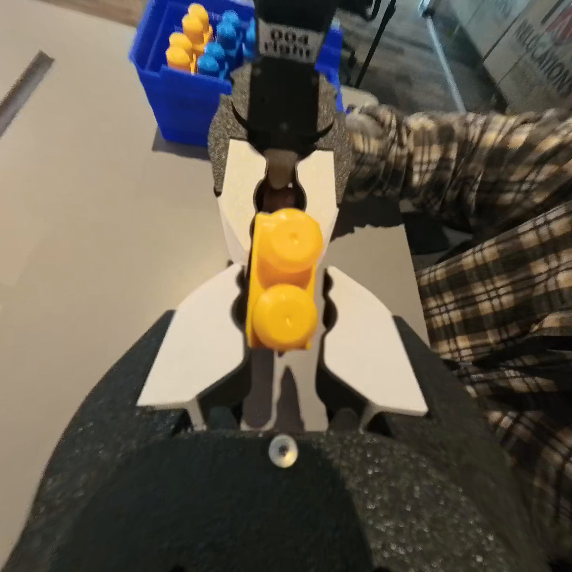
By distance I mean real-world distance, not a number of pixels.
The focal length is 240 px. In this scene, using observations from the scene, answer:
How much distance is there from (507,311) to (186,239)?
1.410 ft

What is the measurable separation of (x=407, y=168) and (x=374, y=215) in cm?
8.7

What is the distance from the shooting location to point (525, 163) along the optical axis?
302 millimetres

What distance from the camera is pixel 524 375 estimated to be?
0.960ft

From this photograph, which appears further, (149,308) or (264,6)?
(149,308)

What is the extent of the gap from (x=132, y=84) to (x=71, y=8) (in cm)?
219.8

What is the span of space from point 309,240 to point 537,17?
337.2cm

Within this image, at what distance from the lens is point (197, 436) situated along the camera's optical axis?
0.169ft

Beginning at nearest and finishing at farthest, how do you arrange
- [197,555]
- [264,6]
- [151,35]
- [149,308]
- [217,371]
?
1. [197,555]
2. [217,371]
3. [264,6]
4. [149,308]
5. [151,35]

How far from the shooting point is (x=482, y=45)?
2.33 meters

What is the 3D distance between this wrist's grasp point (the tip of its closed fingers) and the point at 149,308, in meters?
0.20

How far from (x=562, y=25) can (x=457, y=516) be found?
322.1 centimetres

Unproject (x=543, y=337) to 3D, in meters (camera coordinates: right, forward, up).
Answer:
(0.290, 0.270, -0.058)

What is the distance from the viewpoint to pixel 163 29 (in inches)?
13.61

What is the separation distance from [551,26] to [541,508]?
3154mm

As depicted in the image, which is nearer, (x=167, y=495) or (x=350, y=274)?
(x=167, y=495)

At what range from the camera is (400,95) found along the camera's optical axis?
2.04 m

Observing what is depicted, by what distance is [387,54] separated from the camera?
2279 millimetres

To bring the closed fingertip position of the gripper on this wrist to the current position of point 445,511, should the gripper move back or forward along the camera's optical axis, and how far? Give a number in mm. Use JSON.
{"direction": "back", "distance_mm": 101}

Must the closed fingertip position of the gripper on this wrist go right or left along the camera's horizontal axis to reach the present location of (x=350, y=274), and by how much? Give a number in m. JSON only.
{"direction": "right", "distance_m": 0.093}

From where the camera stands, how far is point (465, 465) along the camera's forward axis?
52 millimetres

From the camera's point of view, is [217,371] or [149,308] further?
[149,308]

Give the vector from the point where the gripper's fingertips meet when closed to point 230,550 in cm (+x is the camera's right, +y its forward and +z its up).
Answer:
(-0.8, -10.6, -5.1)

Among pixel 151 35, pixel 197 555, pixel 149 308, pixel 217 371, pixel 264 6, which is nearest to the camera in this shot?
pixel 197 555

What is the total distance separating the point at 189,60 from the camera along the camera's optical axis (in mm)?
296

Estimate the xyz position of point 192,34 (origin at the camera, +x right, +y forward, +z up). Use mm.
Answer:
(-129, 329, 345)

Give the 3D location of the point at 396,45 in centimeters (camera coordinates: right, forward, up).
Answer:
(109.6, 238.8, 239.4)
